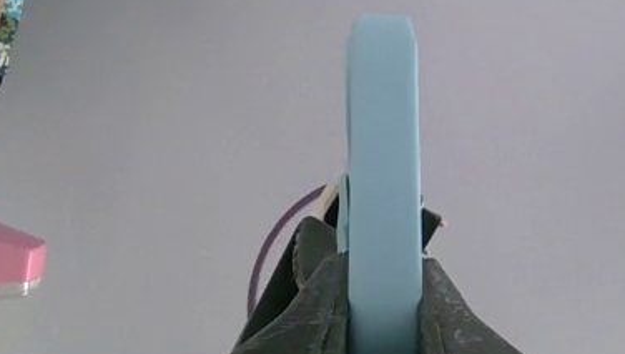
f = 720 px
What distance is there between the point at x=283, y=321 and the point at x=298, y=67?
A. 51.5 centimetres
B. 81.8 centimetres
B.
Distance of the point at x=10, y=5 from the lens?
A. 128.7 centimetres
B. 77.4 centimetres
B.
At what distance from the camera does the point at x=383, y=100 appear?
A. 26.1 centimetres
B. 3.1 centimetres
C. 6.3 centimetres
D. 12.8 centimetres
D.
